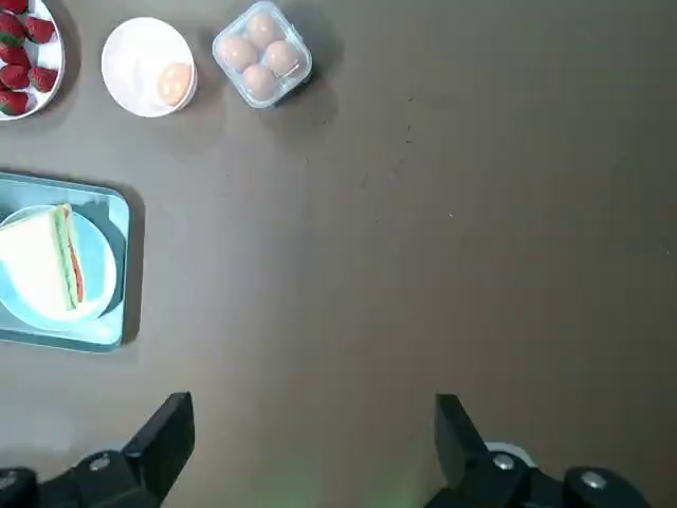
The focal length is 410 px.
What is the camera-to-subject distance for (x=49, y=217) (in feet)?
1.772

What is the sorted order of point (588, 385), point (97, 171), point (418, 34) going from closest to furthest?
1. point (418, 34)
2. point (97, 171)
3. point (588, 385)

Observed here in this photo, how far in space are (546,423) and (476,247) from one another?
30.8cm

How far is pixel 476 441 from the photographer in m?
0.108

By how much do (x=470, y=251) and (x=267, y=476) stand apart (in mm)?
484

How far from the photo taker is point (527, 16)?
0.539 meters

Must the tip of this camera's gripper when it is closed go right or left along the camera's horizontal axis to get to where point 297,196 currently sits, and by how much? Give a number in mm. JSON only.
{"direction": "left", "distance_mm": 52}

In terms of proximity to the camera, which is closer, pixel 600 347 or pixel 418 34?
pixel 418 34

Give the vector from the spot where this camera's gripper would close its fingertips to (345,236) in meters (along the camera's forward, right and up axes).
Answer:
(0.438, 0.016, 0.082)

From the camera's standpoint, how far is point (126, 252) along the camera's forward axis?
595mm

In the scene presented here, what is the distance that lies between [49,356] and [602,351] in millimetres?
851

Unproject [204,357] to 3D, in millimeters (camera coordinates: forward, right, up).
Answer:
(629, -208, -156)

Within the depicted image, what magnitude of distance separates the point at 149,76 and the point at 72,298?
32.9cm

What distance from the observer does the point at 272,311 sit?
615 millimetres

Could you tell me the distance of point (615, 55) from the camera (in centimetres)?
54.5

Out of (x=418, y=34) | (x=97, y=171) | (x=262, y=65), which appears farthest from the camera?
(x=97, y=171)

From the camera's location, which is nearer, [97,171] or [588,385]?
[97,171]

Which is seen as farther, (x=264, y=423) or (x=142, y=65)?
(x=264, y=423)

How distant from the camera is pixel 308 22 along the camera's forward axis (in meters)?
0.545

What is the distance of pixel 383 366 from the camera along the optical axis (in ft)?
2.059

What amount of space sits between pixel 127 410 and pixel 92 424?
0.065 m

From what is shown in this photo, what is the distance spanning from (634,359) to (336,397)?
1.500ft

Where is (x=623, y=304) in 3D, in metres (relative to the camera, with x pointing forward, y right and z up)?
(0.604, 0.422, -0.072)

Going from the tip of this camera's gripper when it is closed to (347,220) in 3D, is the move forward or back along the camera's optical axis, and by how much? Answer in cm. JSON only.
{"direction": "forward", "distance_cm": 43.4}

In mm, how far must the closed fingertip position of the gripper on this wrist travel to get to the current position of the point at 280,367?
496

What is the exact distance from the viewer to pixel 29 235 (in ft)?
1.783

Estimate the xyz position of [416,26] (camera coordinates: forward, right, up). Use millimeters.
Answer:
(544, 102, 306)
